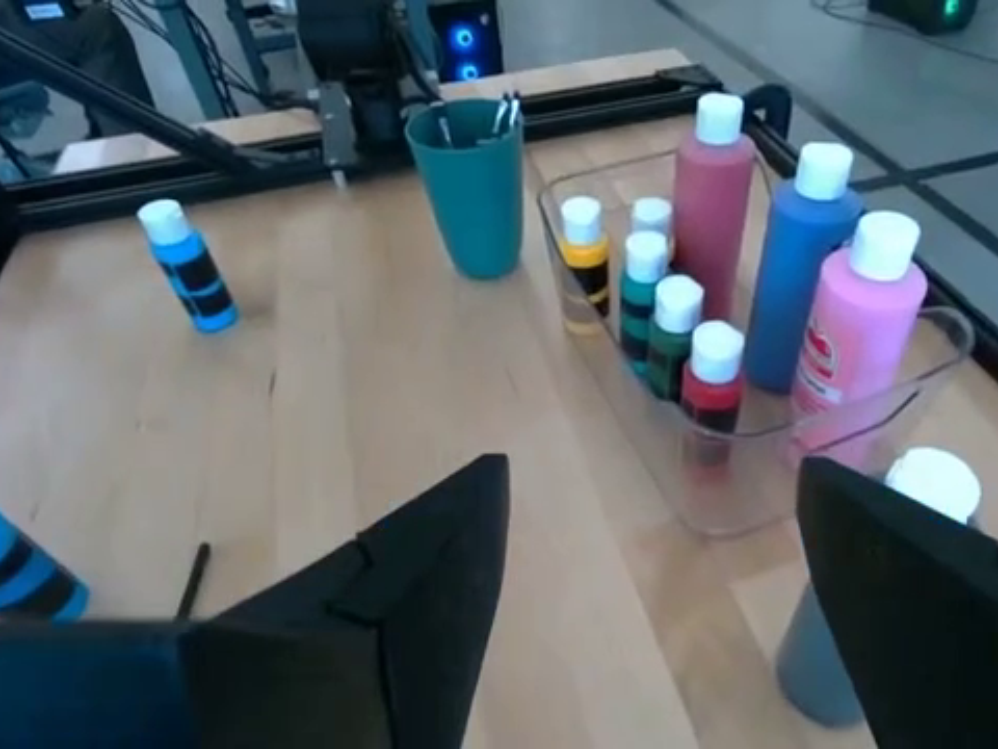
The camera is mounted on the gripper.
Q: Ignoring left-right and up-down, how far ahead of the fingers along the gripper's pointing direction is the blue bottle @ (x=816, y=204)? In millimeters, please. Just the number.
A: 279
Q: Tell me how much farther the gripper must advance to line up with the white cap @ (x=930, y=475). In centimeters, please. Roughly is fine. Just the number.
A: 10
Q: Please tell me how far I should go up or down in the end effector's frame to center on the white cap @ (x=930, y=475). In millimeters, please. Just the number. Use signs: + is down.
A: 52
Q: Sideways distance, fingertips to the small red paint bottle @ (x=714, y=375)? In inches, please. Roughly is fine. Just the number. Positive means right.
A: 2
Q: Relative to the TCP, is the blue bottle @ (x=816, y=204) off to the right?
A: yes
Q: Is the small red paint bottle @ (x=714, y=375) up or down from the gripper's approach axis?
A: down
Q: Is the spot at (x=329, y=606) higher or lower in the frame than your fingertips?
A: lower
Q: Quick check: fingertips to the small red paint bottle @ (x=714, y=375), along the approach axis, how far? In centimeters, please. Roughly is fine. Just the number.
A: 24
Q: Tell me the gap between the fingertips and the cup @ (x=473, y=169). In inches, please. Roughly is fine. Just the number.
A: 16
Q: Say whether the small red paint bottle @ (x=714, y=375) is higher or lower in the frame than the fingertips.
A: higher
